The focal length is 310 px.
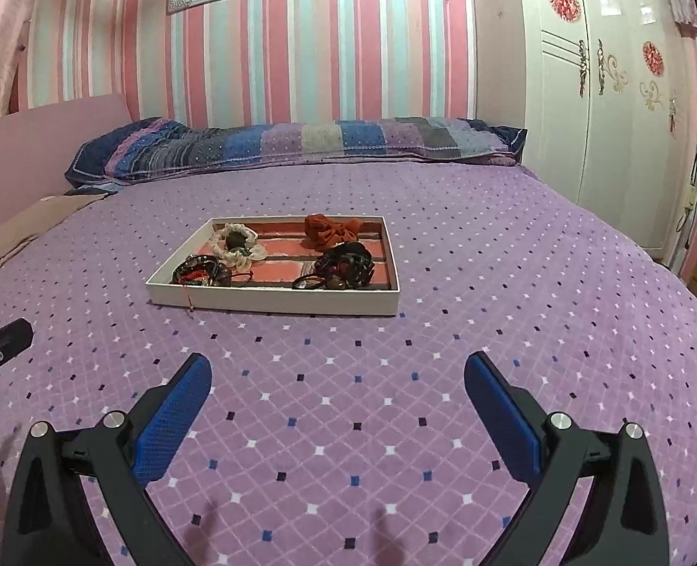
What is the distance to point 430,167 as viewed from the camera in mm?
1037

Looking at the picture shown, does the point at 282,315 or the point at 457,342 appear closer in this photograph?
the point at 457,342

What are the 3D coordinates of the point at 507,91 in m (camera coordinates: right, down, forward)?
(0.794, -0.925, 1.151)

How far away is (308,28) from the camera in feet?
4.29

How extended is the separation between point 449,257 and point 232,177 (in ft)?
2.84

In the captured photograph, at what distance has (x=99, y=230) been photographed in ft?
2.08

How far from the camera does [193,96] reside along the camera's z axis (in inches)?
58.60

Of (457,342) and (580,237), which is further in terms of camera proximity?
(580,237)

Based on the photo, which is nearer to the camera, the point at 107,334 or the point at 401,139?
the point at 107,334

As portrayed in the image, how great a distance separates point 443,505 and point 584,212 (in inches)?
34.09

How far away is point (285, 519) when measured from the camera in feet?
0.52

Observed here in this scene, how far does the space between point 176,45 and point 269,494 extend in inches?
87.51

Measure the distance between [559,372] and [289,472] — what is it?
27.2 centimetres

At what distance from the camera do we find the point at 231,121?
1.60 m

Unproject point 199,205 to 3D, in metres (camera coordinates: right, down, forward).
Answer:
(-0.391, -0.203, 0.729)

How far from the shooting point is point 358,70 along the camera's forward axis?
1.46m

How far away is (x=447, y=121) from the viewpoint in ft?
4.54
